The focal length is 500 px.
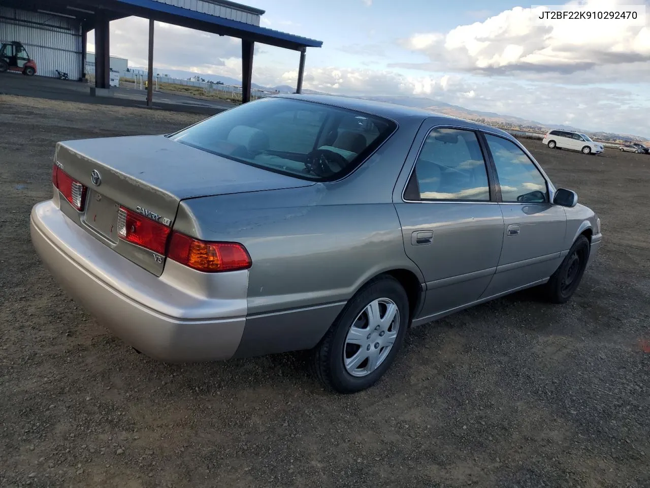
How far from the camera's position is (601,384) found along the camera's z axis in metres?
3.45

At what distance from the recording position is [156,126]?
48.8 ft

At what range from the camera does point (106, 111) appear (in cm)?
1691

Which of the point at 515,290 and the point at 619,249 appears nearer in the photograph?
the point at 515,290

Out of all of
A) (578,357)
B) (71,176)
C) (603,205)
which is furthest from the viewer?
(603,205)

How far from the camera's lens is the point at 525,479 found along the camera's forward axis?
2443mm

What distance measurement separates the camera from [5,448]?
215 cm

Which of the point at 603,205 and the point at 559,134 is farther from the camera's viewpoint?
the point at 559,134

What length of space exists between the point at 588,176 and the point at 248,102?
17.7 m

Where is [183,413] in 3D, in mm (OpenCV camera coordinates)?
(-718, 856, 2551)

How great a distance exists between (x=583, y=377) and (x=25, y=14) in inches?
1689

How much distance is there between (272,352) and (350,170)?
1034mm

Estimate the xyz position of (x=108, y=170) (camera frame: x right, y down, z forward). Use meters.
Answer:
(-1.05, -0.36, 2.45)

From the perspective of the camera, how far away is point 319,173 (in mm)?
2691

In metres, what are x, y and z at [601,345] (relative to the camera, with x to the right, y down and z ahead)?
(2.23, 0.82, 4.06)

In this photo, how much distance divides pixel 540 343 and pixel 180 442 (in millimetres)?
2886

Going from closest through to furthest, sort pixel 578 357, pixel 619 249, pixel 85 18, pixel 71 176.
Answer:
pixel 71 176 → pixel 578 357 → pixel 619 249 → pixel 85 18

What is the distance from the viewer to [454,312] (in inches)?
141

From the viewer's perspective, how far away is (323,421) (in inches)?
105

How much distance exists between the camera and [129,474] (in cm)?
212

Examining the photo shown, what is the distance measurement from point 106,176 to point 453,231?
199 centimetres

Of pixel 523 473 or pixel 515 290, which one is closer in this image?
pixel 523 473

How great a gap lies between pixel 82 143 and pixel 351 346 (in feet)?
6.36
